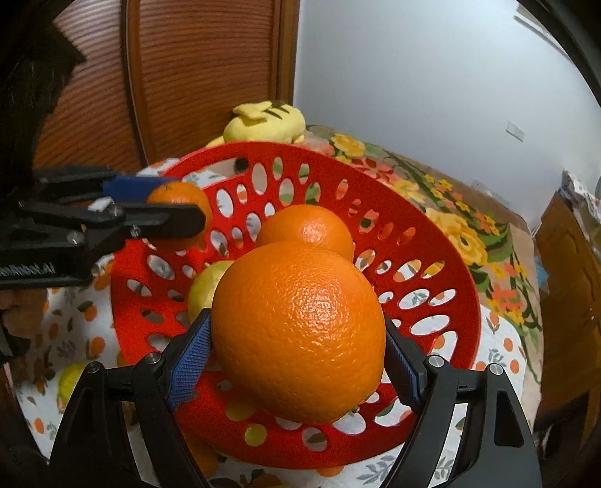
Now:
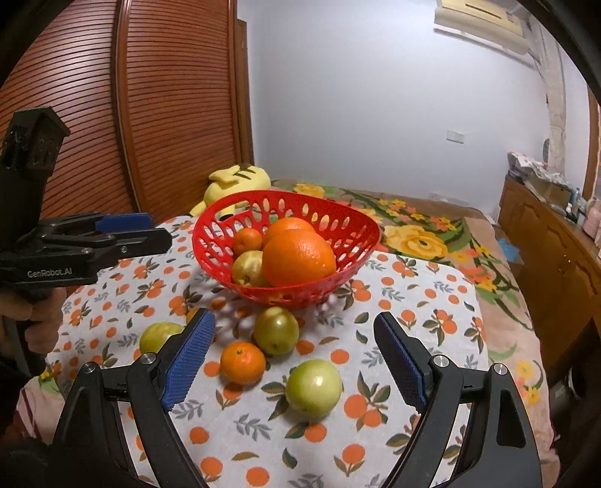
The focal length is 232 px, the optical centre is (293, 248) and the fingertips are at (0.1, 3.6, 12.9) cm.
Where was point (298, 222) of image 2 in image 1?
[323, 220]
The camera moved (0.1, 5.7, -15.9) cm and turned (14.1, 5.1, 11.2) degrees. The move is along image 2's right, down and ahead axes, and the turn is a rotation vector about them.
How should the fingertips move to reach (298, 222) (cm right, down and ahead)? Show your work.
Same point in image 1: (323, 220)
Lens distortion: small
Corrected for the turn = (323, 220) rotated by (-14.1, -5.1, -11.2) degrees = (302, 274)
Disparity in y = 274 - 222 = 52 px
Pixels from centre = 274 - 248 = 26 px
Depth = (focal length * move down - pixels from centre * move ahead) / disparity = (232 * 5.7 - 26 * (-15.9)) / 52 = (1322.4 - (-413.4)) / 52 = 1735.8 / 52 = 33.4 cm
Right of the camera = (x - centre x) * depth / focal length = (298 - 293) * 33.4 / 232 = 0.7 cm
Down from the camera = (y - centre y) * depth / focal length = (222 - 248) * 33.4 / 232 = -3.7 cm
Offset = (right, down, depth) - fingertips = (0.7, -3.7, 33.4) - (0.1, 3.6, 12.9) = (0.6, -7.3, 20.5) cm
Is that point where the fingertips would close? no
